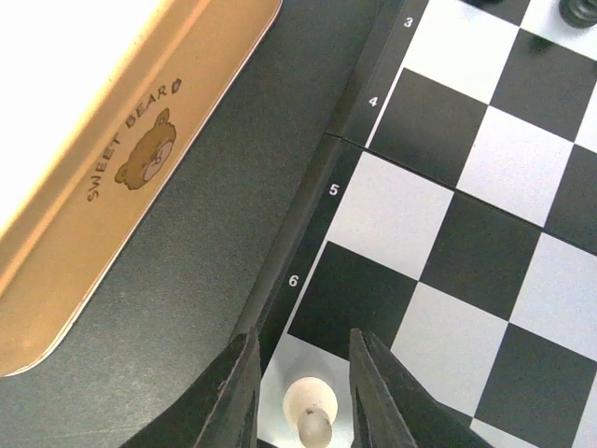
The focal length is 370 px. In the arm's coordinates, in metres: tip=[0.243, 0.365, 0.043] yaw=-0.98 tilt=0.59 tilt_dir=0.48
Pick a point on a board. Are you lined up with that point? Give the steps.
Board: at (438, 232)
Going straight down, the gripper lands at: (301, 340)
Offset right in the picture ≈ 0.045 m
Offset up in the picture ≈ 0.033 m
Picture right, in the arm's axes = (cos(yaw), sin(yaw)) = (cos(-0.98), sin(-0.98)) = (0.557, -0.830)
Picture up, in the arm's axes = (-sin(yaw), cos(yaw)) = (0.830, 0.557)
Move = offset right × picture right + offset up × picture up = 0.045 × (0.557, -0.830) + 0.033 × (0.830, 0.557) = (0.052, -0.019) m
Goal = tip + move = (0.243, 0.365) + (0.052, -0.019) = (0.295, 0.346) m
Distance to move = √(0.052² + (-0.019)²) = 0.055 m
Lined up (within 0.02 m)? 0.055 ≥ 0.02, so no
